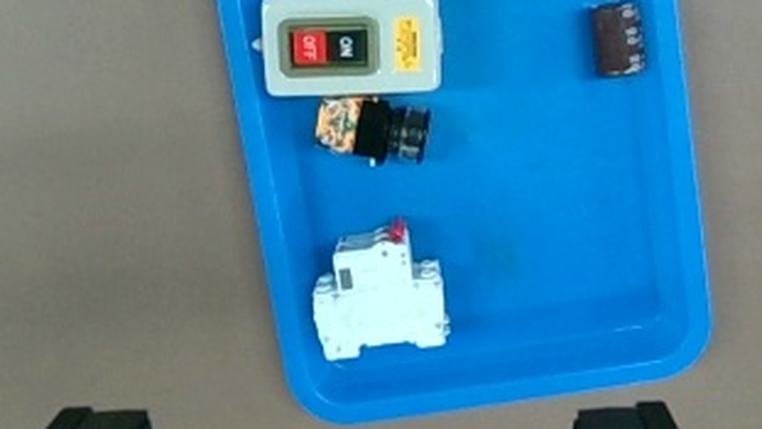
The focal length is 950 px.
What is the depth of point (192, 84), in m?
0.591
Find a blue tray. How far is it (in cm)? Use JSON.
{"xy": [554, 192], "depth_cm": 60.0}
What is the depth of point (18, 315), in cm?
61.5
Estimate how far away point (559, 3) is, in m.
0.581
